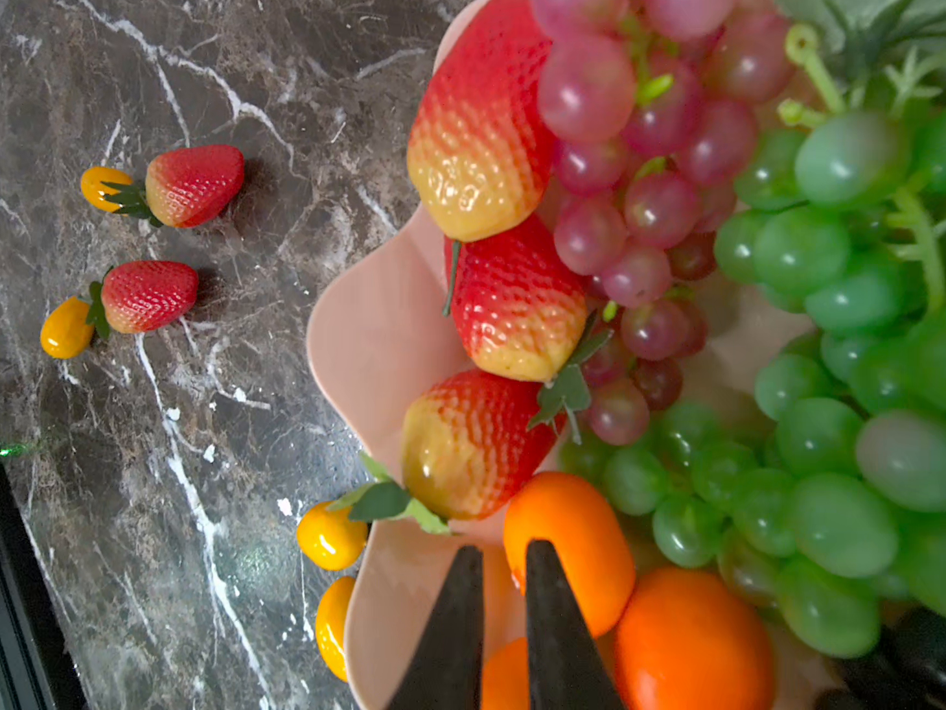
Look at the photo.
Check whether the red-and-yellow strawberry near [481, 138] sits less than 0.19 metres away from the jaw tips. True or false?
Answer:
true
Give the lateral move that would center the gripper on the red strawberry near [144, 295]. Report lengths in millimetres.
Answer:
left: 197 millimetres
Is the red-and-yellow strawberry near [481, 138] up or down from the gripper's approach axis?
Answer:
up
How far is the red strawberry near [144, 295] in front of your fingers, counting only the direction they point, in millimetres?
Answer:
approximately 162 millimetres
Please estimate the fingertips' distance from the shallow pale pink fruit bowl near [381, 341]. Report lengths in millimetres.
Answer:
approximately 77 millimetres
